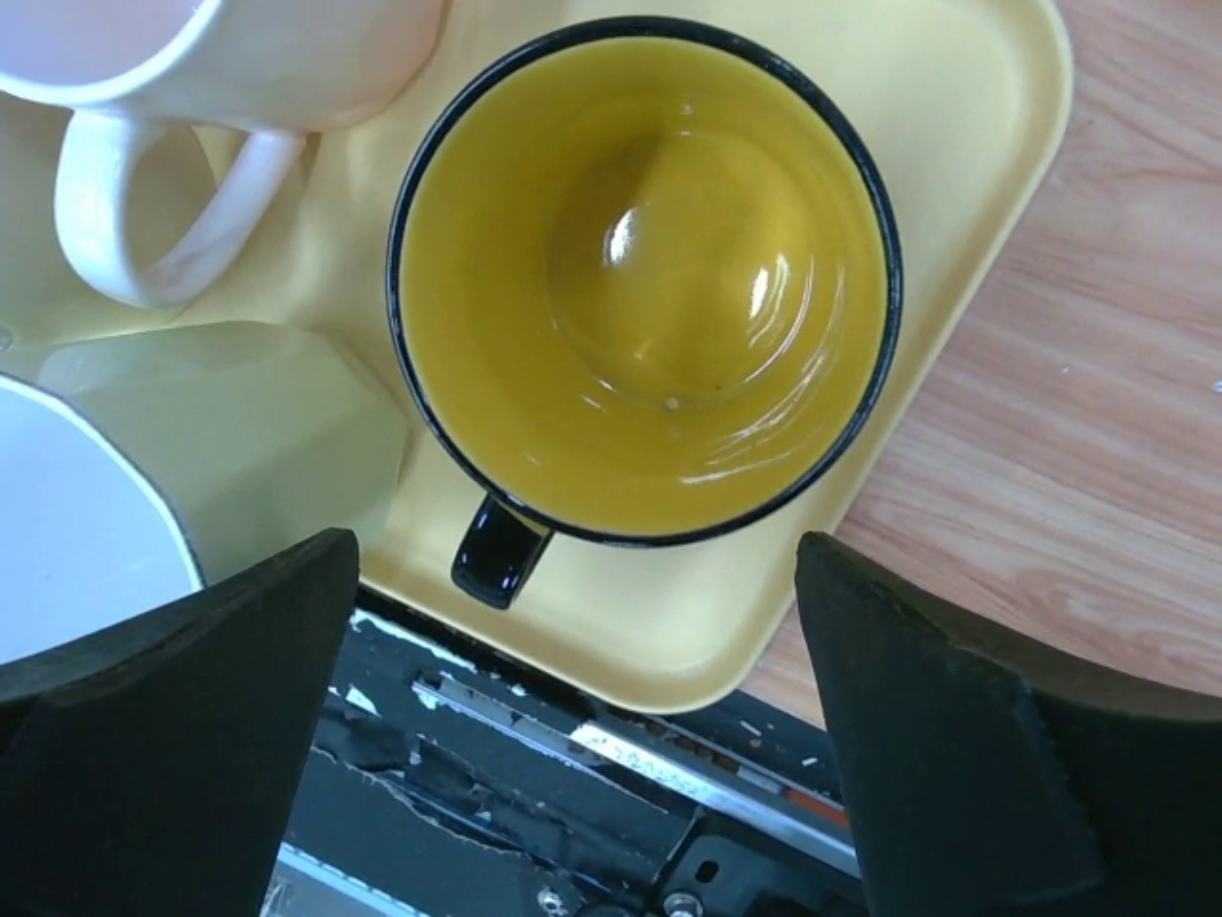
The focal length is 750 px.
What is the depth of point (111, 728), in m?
0.076
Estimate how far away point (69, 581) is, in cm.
17.8
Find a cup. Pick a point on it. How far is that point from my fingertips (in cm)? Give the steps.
Where the fingertips would meet: pixel (573, 551), depth ≈ 14.9 cm
Cup: pixel (642, 266), depth ≈ 20.2 cm
Ahead = object depth − fingertip depth = 20.2 − 14.9 = 5.3 cm
Right of the fingertips ≈ 1.6 cm
Down from the fingertips ≈ -7.0 cm
Straight-line distance = √(ahead² + right² + down²) = √(5.3² + 1.6² + (-7.0)²) = 8.9 cm
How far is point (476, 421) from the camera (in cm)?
15.6
